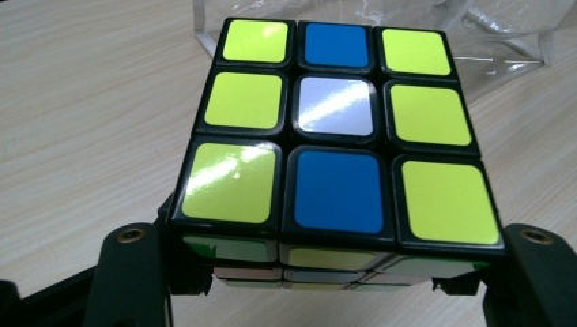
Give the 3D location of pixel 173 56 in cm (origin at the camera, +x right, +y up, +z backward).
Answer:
(-10.4, 9.7, -26.5)

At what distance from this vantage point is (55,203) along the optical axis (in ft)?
0.611

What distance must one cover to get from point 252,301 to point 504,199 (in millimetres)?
171

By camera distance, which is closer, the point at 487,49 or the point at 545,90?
the point at 545,90

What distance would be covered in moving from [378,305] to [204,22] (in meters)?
0.282

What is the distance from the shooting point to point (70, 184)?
7.62 inches

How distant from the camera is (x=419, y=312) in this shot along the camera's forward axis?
15.5cm

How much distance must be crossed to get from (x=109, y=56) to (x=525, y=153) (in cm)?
35.0

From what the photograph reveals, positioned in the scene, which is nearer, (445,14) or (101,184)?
(101,184)

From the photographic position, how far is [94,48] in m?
0.272

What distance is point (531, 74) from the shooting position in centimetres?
25.8

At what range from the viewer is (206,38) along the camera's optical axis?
0.280 m

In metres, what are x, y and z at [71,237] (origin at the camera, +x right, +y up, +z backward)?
(-0.129, -0.044, -0.174)

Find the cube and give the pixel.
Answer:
(336,132)

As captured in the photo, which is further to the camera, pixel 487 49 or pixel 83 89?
pixel 487 49

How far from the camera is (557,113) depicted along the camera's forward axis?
0.763 feet

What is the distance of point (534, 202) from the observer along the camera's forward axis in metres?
0.190

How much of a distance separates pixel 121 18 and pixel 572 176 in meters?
0.409
